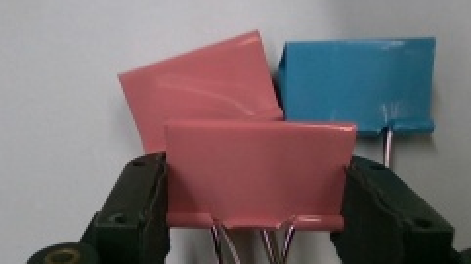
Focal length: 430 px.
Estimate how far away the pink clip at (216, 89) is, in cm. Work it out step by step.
Real span ≈ 3.9 cm
Endpoints: (134, 114), (269, 74)
Span in pixels = √((269 − 134)² + (114 − 74)²) = 141 px
Depth = focal length × real span / span in pixels = 430 × 3.9 / 141 = 11.9 cm
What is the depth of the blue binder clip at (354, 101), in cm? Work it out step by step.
Real span ≈ 4.1 cm
Endpoints: (284, 101), (430, 101)
Span in pixels = 430 − 284 = 146 px
Depth = focal length × real span / span in pixels = 430 × 4.1 / 146 = 12.1 cm
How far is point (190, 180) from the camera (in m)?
0.083
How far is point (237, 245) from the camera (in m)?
0.114
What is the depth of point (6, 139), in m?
0.134
